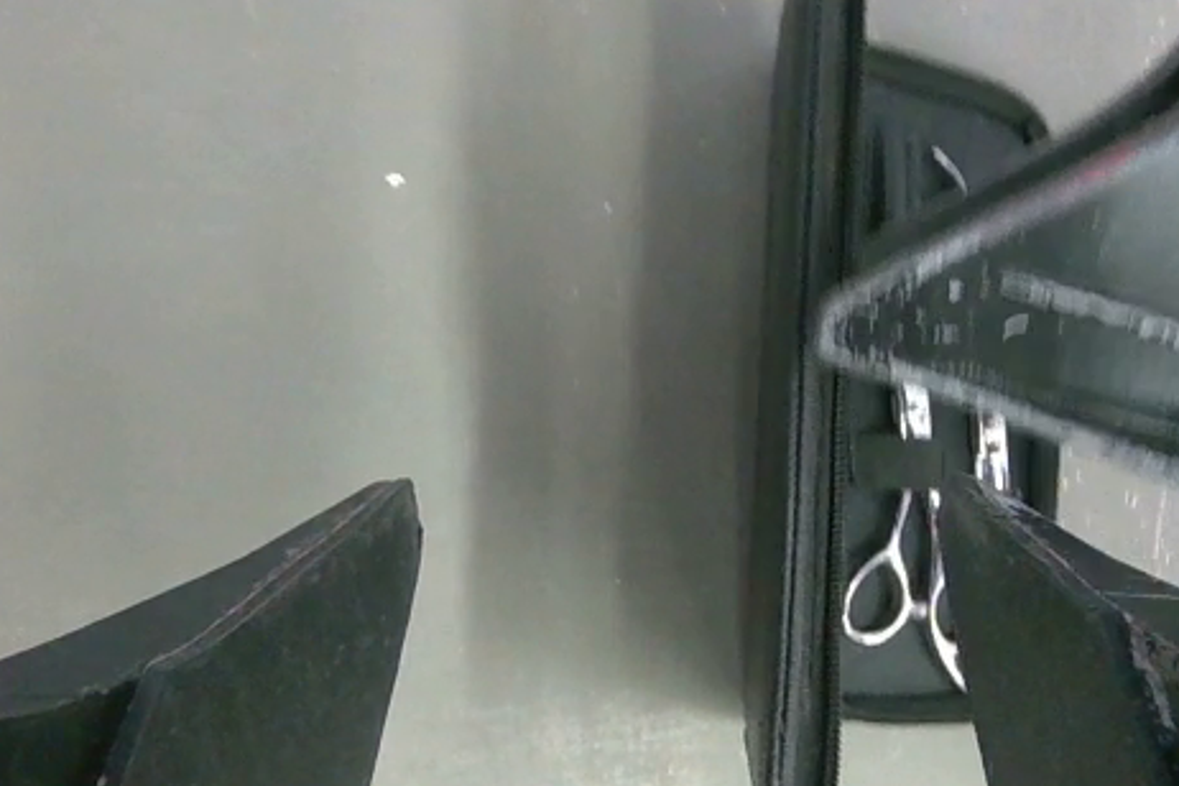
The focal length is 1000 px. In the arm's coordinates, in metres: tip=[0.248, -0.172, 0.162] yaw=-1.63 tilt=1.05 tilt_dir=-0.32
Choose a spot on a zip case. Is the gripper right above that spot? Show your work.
Zip case: at (886, 133)
Spot straight below the gripper: (466, 504)
Offset right in the picture ~ 0.141 m
Offset up in the picture ~ 0.128 m
Picture right, in the arm's axes = (cos(yaw), sin(yaw)) = (cos(-1.63), sin(-1.63)) = (-0.059, -0.998)
Picture up, in the arm's axes = (-sin(yaw), cos(yaw)) = (0.998, -0.059)
Move = offset right * picture right + offset up * picture up = 0.141 * (-0.059, -0.998) + 0.128 * (0.998, -0.059) = (0.119, -0.148) m
Target = tip + move = (0.248, -0.172) + (0.119, -0.148) = (0.367, -0.320) m
Length of the move = sqrt(0.119**2 + (-0.148)**2) = 0.190 m
Lined up (within 0.02 m)? 0.190 >= 0.02, so no
